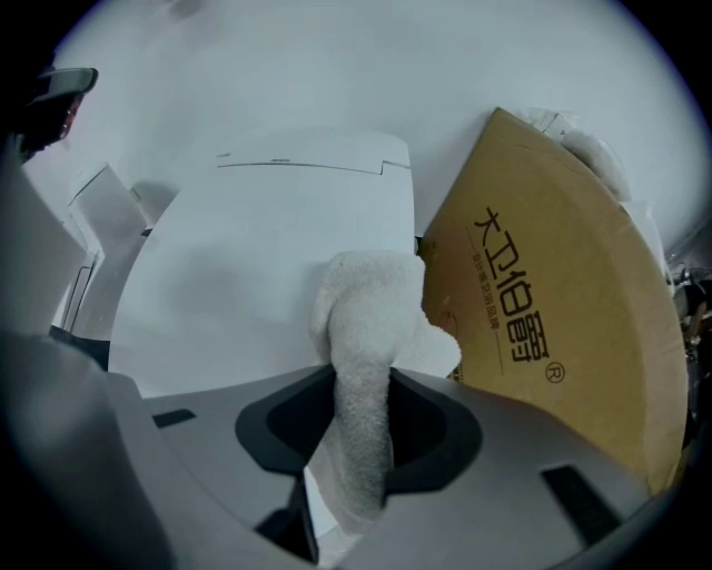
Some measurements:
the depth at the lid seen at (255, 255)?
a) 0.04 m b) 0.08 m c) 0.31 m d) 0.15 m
d
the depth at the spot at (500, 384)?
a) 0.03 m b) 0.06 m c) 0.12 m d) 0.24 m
d
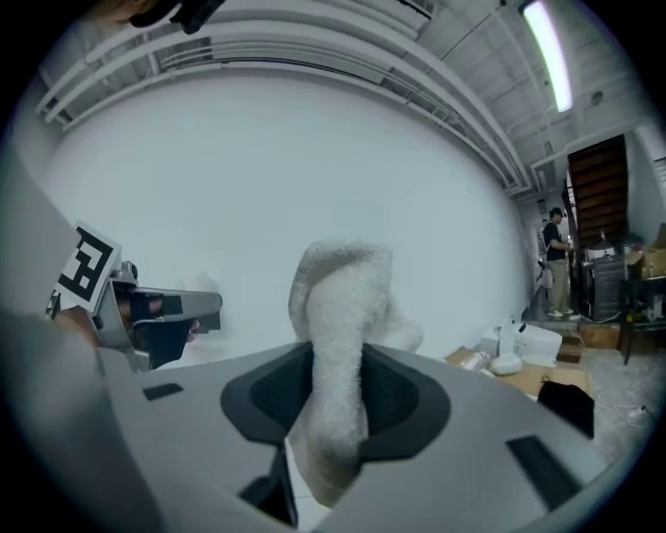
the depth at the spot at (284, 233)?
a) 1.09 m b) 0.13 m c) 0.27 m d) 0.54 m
d
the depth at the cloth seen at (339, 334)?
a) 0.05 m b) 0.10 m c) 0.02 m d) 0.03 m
b
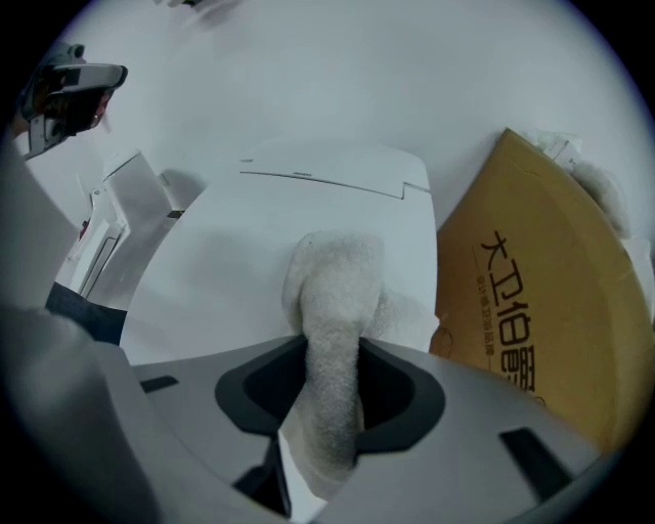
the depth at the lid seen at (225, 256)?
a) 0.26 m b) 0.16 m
b
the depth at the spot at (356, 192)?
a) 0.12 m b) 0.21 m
b
